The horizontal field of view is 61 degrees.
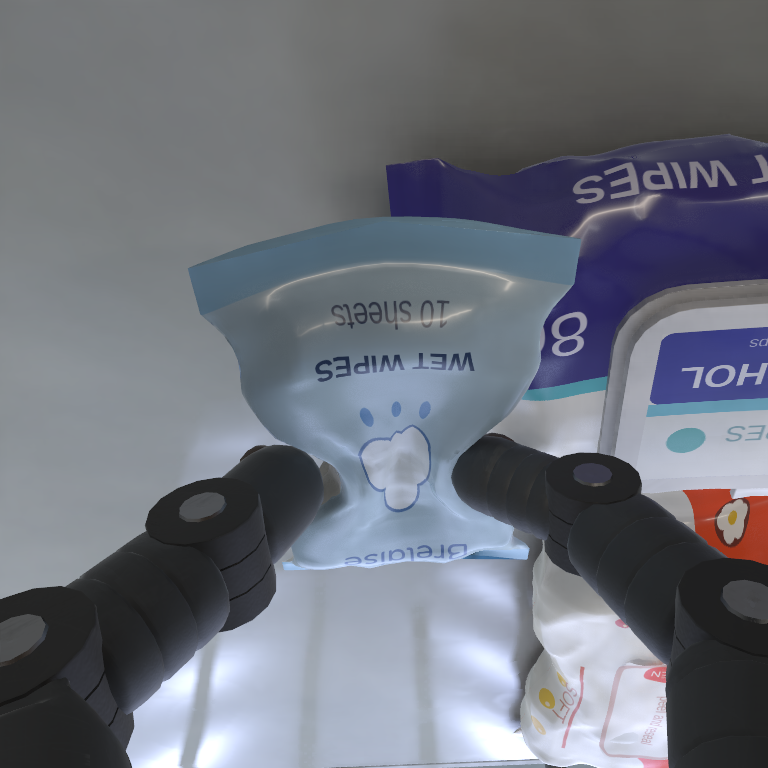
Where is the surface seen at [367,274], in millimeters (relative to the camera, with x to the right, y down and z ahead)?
(-3, -19, 110)

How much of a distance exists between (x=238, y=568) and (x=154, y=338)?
0.108 metres

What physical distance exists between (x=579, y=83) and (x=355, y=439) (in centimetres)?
10.0

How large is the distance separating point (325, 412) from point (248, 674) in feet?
0.838

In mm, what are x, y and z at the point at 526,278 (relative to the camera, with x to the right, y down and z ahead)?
(24, -18, 109)

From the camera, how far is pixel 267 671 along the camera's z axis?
1.054 ft

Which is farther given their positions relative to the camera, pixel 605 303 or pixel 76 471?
pixel 76 471

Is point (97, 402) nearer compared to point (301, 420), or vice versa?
point (301, 420)

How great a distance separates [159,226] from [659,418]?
138 millimetres

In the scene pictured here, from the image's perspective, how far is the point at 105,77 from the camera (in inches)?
5.90

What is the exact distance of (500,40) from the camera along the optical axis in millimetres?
145

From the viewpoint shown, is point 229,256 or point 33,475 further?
point 33,475

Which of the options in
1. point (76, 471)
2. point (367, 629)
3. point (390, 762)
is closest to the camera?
point (76, 471)

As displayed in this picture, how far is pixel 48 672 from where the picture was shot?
0.264 feet

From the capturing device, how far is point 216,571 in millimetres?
104

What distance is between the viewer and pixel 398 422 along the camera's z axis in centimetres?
12.6

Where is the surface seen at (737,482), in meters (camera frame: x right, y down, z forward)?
(0.094, 0.026, 0.171)

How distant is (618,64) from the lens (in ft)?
0.487

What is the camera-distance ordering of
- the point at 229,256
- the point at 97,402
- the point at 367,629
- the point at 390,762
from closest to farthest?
1. the point at 229,256
2. the point at 97,402
3. the point at 367,629
4. the point at 390,762

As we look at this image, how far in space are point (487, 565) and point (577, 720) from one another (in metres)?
0.086

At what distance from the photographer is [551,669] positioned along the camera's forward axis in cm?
29.2

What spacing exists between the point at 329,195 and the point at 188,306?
0.055 metres

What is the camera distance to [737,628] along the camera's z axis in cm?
7.9
